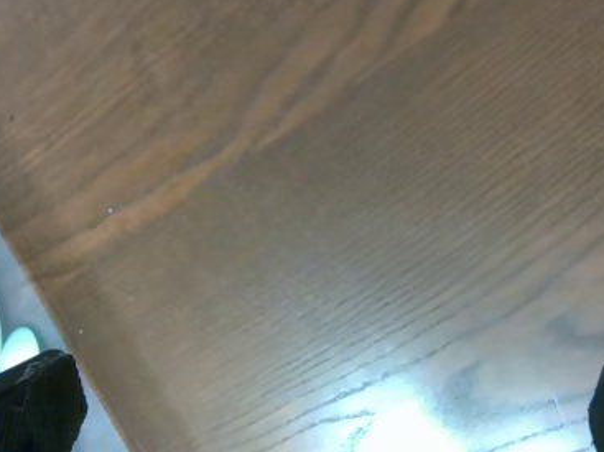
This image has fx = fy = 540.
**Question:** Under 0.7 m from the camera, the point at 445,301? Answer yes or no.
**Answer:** yes

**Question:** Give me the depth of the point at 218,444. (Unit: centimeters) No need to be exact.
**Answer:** 37 cm

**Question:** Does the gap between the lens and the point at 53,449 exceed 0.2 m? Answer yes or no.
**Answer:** no

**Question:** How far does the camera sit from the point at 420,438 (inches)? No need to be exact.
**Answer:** 13 in

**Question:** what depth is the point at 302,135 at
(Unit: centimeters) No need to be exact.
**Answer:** 33 cm

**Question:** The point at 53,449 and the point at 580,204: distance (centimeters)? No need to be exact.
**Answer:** 29 cm

